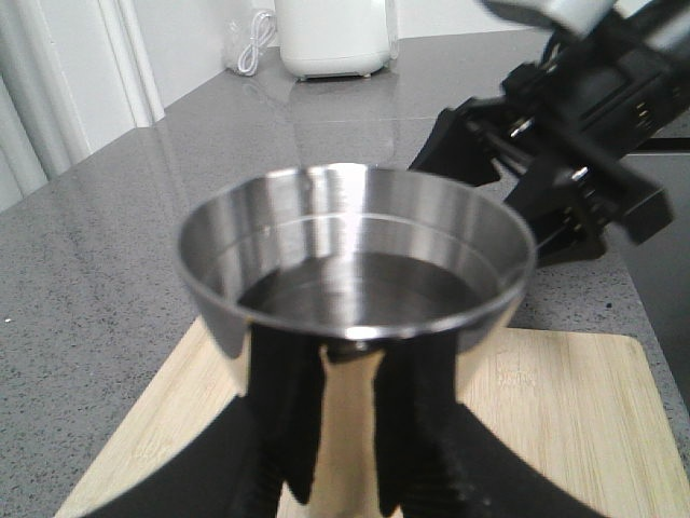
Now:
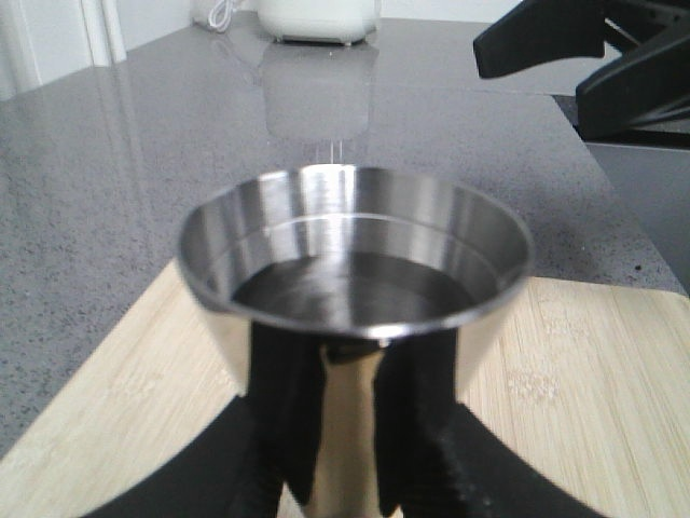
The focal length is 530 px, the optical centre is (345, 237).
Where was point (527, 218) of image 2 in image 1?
hidden
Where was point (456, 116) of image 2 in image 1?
hidden
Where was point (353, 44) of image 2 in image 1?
[372, 75]
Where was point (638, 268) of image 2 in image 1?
[609, 305]
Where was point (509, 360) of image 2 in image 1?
hidden
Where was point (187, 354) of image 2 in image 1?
[193, 420]
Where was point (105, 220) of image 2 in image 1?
[140, 290]
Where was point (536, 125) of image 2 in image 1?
hidden
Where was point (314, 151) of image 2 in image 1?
hidden
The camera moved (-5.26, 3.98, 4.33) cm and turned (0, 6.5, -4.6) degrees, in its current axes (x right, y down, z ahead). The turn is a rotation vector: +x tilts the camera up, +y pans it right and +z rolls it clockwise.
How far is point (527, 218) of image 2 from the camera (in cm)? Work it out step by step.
Same point in image 1: hidden, so can't triangulate
Estimated depth ≈ 39.3 cm
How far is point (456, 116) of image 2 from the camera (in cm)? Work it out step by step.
Same point in image 1: hidden, so can't triangulate
Estimated depth ≈ 60.3 cm
